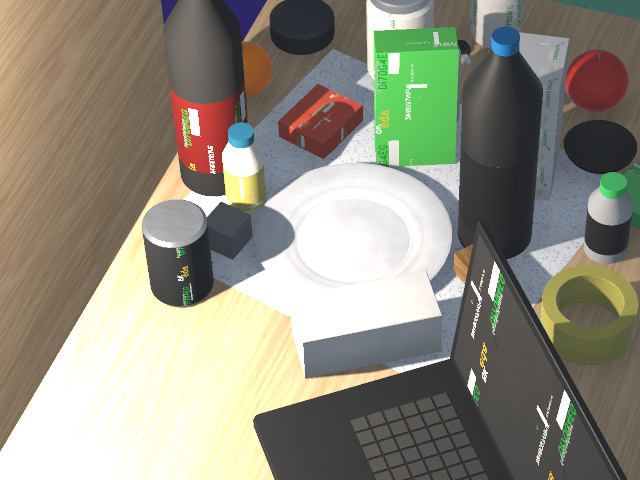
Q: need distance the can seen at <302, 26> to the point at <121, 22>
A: 0.35 m
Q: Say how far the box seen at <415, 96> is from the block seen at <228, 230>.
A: 0.27 m
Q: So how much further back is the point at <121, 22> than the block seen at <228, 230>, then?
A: 0.48 m
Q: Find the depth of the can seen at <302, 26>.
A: 2.44 m
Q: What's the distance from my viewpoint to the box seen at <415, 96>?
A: 2.23 m
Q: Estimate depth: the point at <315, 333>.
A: 2.06 m
